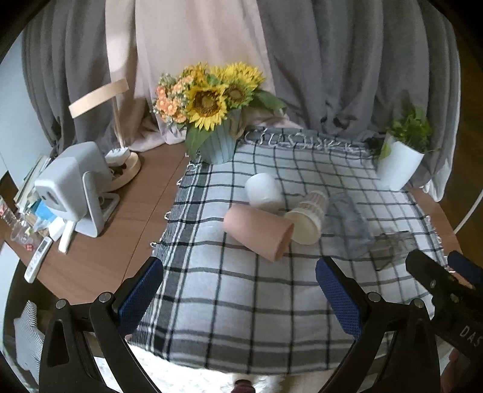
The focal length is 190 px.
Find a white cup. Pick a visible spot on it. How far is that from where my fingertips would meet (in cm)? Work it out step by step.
Where the fingertips would meet: pixel (239, 253), depth ≈ 13.1 cm
White cup: pixel (264, 190), depth ≈ 34.1 cm
Ahead = object depth − fingertip depth = 34.1 − 13.1 = 21.0 cm
Right of the fingertips ≈ 4.6 cm
Down from the fingertips ≈ -6.2 cm
Straight-line distance = √(ahead² + right² + down²) = √(21.0² + 4.6² + (-6.2)²) = 22.4 cm
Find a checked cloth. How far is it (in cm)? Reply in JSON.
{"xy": [225, 309], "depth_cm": 24.6}
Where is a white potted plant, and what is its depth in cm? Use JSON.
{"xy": [389, 171], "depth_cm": 40.4}
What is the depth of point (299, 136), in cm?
54.3
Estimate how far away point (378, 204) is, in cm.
38.2
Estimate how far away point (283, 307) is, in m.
0.244
